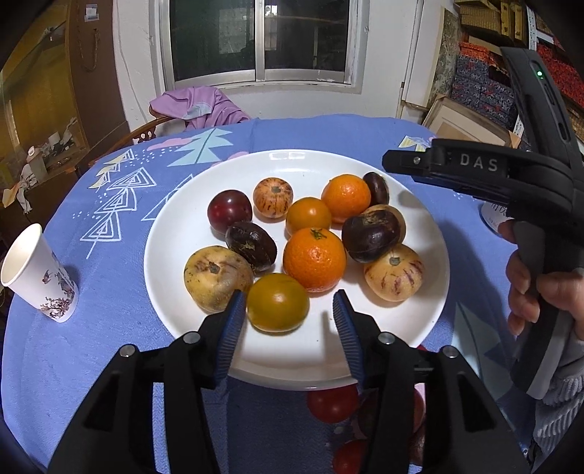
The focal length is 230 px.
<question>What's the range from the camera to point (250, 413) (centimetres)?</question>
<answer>It's roughly 10.9 centimetres from the lens.</answer>
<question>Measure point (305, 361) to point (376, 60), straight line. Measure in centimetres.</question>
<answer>roughly 146.0 centimetres</answer>
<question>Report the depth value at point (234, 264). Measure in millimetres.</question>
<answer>Approximately 137 millimetres.</answer>
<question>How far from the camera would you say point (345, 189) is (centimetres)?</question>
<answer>Roughly 18.6 centimetres.</answer>
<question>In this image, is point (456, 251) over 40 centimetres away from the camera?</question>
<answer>no</answer>
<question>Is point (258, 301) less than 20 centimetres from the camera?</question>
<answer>yes</answer>
